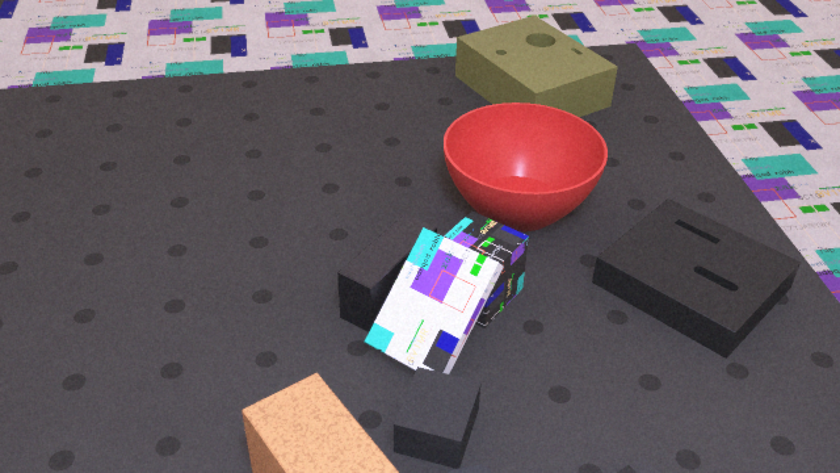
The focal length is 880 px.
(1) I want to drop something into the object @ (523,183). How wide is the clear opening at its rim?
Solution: approximately 11.2 cm
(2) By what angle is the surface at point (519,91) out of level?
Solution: approximately 89 degrees
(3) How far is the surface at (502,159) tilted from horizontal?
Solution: approximately 54 degrees
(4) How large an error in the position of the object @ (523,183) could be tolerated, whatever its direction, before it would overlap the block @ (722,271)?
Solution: approximately 3.7 cm
